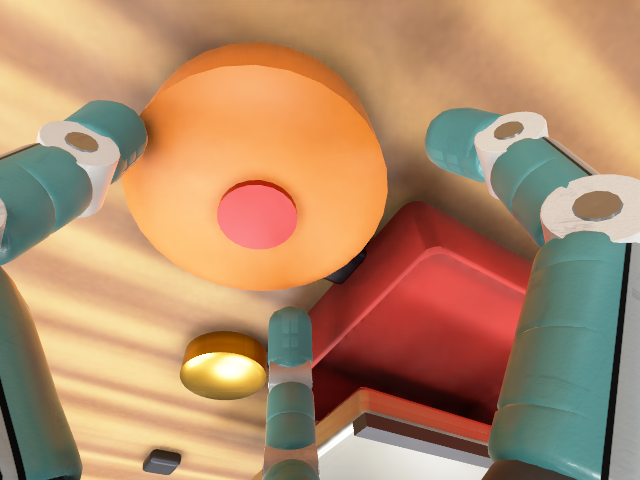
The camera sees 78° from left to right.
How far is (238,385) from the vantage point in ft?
0.75

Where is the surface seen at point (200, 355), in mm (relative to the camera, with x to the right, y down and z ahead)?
(-63, 61, 211)

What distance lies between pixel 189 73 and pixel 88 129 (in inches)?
1.36

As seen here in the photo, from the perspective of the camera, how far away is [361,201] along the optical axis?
0.436 feet

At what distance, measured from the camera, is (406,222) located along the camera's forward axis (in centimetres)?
16.4

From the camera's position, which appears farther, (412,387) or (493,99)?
(412,387)

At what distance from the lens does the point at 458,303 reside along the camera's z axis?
215 millimetres

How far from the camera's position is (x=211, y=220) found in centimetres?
13.3

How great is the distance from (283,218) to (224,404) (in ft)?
0.62

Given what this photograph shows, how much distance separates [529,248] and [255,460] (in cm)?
26.9

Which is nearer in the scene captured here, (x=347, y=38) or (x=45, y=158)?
(x=45, y=158)

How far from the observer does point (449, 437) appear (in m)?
0.19

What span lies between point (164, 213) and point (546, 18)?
0.465ft

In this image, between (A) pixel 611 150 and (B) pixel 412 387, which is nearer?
(A) pixel 611 150

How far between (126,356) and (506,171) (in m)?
0.22

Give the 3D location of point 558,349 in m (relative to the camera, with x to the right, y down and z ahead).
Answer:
(0.033, 0.015, 0.056)

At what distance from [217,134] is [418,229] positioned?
8.4 cm

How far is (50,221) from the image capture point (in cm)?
7.8

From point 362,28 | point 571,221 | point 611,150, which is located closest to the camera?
point 571,221

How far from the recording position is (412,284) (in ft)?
0.67

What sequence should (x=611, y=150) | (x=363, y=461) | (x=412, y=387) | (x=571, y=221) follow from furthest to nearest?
(x=412, y=387), (x=363, y=461), (x=611, y=150), (x=571, y=221)

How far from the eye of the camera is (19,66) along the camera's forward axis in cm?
13.1

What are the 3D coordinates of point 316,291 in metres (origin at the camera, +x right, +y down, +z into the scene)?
(-0.002, 0.027, 0.207)
